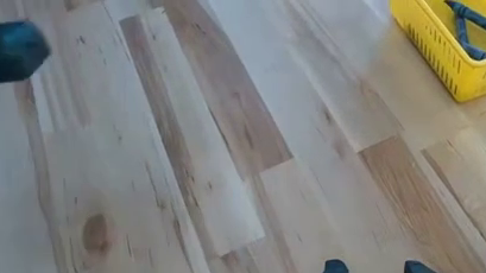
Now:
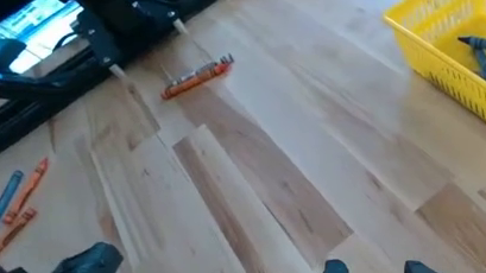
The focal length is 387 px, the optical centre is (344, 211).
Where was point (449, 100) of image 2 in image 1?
[419, 57]
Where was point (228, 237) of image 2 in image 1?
[162, 131]
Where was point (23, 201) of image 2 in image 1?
out of view
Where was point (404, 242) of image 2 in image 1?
[340, 179]
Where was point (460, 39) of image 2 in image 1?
[446, 2]
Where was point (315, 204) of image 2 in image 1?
[262, 121]
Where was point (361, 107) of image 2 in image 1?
[333, 39]
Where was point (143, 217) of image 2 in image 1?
[68, 87]
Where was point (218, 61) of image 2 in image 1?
out of view
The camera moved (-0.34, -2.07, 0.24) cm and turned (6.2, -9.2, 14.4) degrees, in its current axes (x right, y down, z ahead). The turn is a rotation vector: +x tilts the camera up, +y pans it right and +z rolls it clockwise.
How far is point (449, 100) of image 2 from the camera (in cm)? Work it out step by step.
Match in image 1: (419, 57)
Lens distortion: small
With the camera's turn undone = (419, 57) rotated by (-6.2, 9.2, -14.4) degrees = (445, 77)
Disparity in y = 77 − 100 = -23 px
Pixels from centre = 77 − 211 = -134 px
Depth = (focal length × move down − pixels from centre × move ahead) ÷ disparity = (387 × (-2.07) − (-134) × 0.24) ÷ (-23) = (-801.09 − (-32.16)) ÷ (-23) = -768.93 ÷ (-23) = 33.4 cm
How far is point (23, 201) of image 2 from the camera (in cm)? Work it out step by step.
Match in image 1: out of view, so can't triangulate
Depth by eye ≈ 45.2 cm
